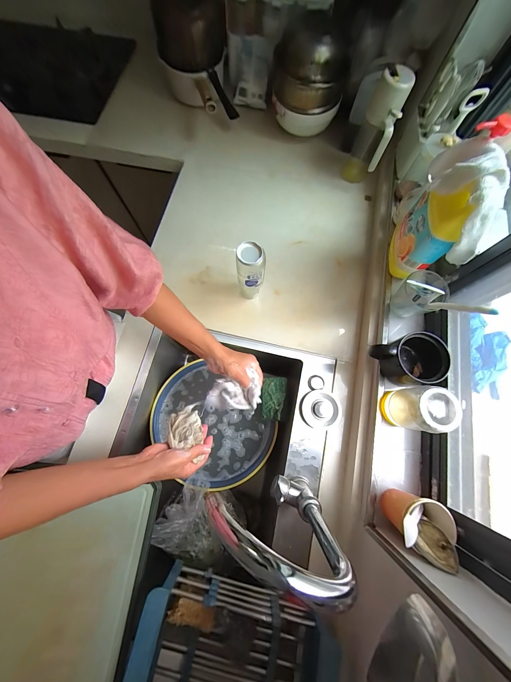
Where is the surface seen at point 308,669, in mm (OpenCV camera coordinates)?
(93, 578, 422)

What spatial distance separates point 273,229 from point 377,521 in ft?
2.270

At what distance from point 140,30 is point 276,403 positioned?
1149mm

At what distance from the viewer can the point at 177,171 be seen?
76.7 centimetres

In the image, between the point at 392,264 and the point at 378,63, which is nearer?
the point at 392,264

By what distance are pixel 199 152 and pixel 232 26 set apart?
0.341m

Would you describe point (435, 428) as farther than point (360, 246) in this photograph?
No

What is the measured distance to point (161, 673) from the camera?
0.416 meters

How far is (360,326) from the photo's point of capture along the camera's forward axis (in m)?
0.583

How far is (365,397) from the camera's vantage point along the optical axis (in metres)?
0.545

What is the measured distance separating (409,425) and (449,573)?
19.9 cm

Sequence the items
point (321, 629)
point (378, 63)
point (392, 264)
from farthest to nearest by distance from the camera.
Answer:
point (378, 63)
point (392, 264)
point (321, 629)

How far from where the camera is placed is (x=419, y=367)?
49.4 centimetres

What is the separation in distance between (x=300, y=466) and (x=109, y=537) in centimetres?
39.7

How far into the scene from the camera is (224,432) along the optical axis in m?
0.634

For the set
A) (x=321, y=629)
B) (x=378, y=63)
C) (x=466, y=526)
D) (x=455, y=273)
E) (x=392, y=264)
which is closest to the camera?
(x=466, y=526)

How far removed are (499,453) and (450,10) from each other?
3.385ft

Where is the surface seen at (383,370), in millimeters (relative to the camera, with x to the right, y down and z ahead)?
(269, 62, 504)

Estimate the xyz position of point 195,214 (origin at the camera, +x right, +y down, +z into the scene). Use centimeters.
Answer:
(-18.3, -38.3, 72.5)

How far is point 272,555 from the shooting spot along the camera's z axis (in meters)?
0.208

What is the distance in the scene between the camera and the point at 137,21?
0.697 meters

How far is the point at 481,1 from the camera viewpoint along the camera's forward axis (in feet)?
1.404

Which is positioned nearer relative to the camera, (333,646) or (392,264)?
(333,646)
